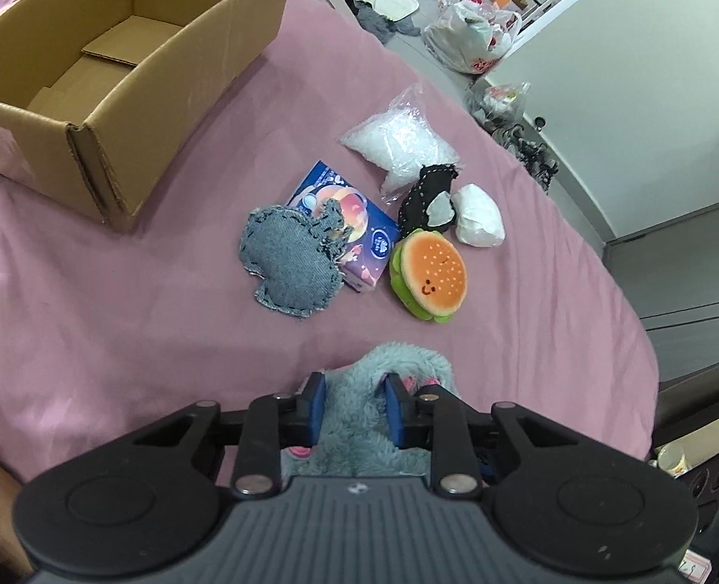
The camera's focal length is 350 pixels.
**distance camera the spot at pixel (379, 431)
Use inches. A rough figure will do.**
About 6 in.

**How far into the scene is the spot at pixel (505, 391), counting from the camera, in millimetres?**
About 250 mm.

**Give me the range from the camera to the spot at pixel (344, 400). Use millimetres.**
About 146 mm.

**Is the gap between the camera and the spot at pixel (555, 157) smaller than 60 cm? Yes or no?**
No.

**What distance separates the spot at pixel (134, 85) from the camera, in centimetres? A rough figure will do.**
About 9 cm.

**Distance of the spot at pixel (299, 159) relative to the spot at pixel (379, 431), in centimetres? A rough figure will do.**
About 17 cm.

